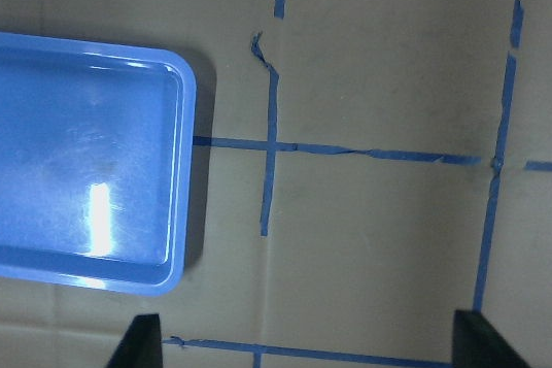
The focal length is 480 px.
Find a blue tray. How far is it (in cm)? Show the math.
Location: (64, 134)
Edges: (47, 282), (70, 41)
Apparent size = sqrt((70 - 47)**2 + (282 - 41)**2) = 242 px
Real size ~ 26.9 cm
Depth = focal length * real size / apparent size = 480 * 26.9 / 242 = 53.4 cm
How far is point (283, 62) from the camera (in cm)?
51.0
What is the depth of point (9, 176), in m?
0.55
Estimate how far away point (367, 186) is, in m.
0.53
